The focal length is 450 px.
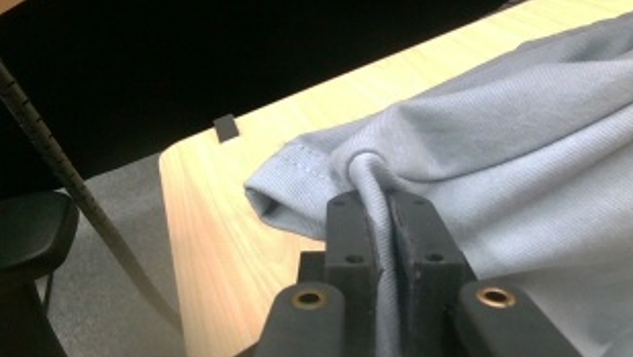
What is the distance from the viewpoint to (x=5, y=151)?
4.540 ft

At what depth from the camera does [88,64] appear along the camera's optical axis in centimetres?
127.7

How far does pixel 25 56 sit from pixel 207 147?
1.08 meters

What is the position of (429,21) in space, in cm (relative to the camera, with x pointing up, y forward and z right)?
(50.8, 144.6, 36.9)

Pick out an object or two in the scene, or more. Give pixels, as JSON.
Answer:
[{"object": "cloth", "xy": [372, 176]}]

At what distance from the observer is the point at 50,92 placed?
1.30 m

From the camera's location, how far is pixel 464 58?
0.45 metres

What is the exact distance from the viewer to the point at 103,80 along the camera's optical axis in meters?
1.31

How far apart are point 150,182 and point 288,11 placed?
2.647ft

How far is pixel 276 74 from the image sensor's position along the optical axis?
141.8 centimetres

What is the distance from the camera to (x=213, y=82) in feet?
4.54

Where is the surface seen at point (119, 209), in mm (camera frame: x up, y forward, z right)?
(-109, 1576, -687)

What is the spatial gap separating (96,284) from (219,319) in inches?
47.72

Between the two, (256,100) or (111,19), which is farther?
(256,100)

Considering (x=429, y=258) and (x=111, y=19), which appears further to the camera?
(x=111, y=19)

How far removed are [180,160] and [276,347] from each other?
396 mm

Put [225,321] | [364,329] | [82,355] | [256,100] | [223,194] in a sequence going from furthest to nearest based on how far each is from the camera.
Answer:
[256,100]
[82,355]
[223,194]
[225,321]
[364,329]

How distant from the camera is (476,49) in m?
0.45
